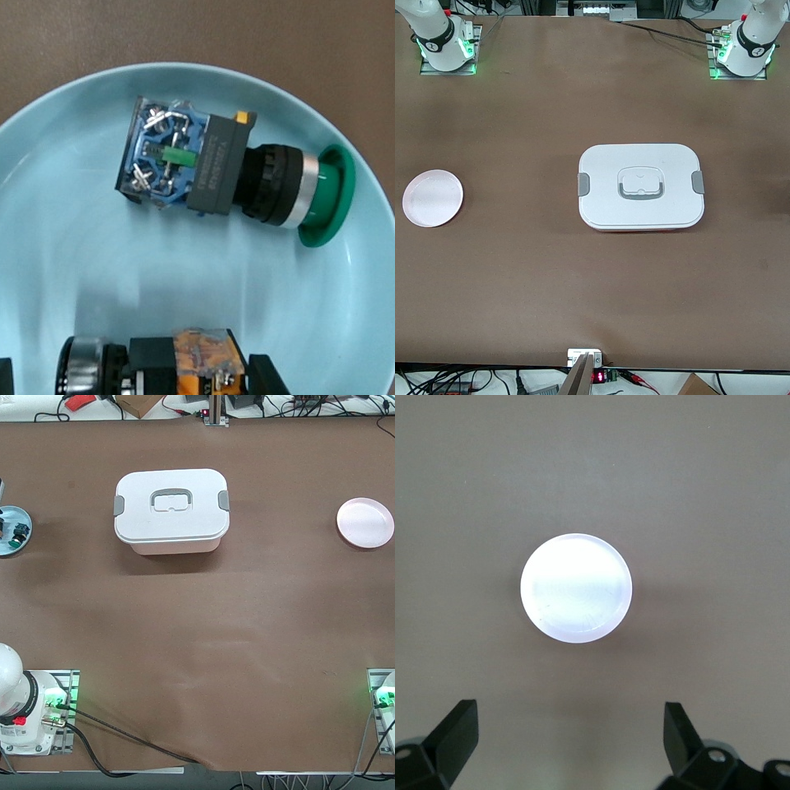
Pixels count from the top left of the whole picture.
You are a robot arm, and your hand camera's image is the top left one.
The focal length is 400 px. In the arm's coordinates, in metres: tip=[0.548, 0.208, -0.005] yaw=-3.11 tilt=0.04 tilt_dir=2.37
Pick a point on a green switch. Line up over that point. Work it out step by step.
Green switch: pixel (233, 174)
Where the gripper would land: (133, 364)
Offset right in the image ≈ 0.036 m
Offset up in the image ≈ 0.078 m
Image right, in the arm's axes = (cos(yaw), sin(yaw)) = (cos(-3.11), sin(-3.11)) = (-1.000, -0.032)
Image up, in the arm's axes = (-sin(yaw), cos(yaw)) = (0.032, -1.000)
Move = offset right × image right + offset up × image up = 0.036 × (-1.000, -0.032) + 0.078 × (0.032, -1.000) = (-0.034, -0.079) m
New position = tip + move = (0.548, 0.208) + (-0.034, -0.079) = (0.514, 0.129) m
Distance to move = √((-0.034)² + (-0.079)²) = 0.086 m
Lined up before the move (within 0.02 m)? 0.086 ≥ 0.02, so no
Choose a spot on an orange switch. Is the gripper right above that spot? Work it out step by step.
Orange switch: pixel (155, 389)
Where the gripper would land: (133, 364)
Offset right in the image ≈ 0.008 m
Offset up in the image ≈ 0.005 m (measured parallel to the ground, though from here the point appears below the landing spot)
Image right, in the arm's axes = (cos(yaw), sin(yaw)) = (cos(-3.11), sin(-3.11)) = (-1.000, -0.032)
Image up, in the arm's axes = (-sin(yaw), cos(yaw)) = (0.032, -1.000)
Move = offset right × image right + offset up × image up = 0.008 × (-1.000, -0.032) + 0.005 × (0.032, -1.000) = (-0.008, -0.005) m
New position = tip + move = (0.548, 0.208) + (-0.008, -0.005) = (0.540, 0.203) m
Distance to move = √((-0.008)² + (-0.005)²) = 0.009 m
Lined up (within 0.02 m)? 0.009 < 0.02, so yes
